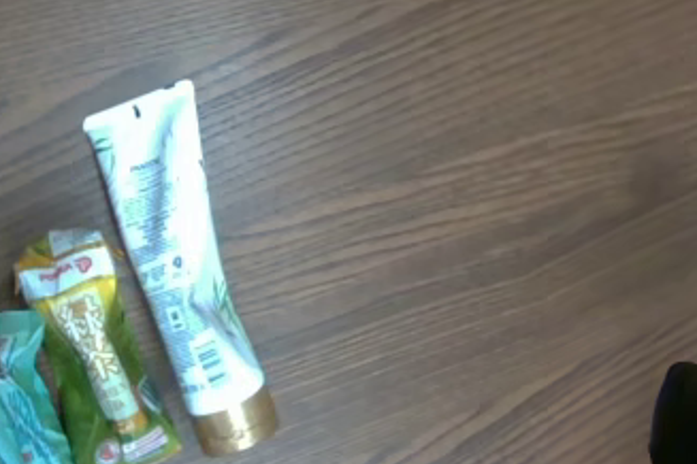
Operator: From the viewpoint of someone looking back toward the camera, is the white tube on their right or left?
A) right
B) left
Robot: A
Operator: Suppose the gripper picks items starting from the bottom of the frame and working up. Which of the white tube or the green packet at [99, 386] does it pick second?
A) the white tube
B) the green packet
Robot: A
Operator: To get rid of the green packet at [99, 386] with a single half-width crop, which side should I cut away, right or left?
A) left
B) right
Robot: A
